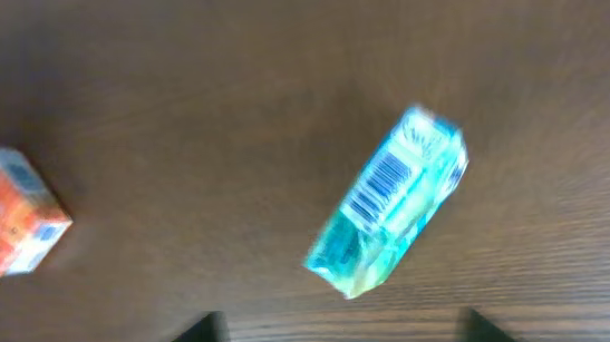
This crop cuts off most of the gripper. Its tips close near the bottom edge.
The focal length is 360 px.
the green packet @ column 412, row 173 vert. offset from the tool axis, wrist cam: 2.3 cm up
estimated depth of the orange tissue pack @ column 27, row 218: 23.1 cm
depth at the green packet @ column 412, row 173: 13.2 cm
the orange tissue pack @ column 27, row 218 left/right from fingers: 20.4 cm left
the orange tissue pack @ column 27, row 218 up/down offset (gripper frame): 4.0 cm down
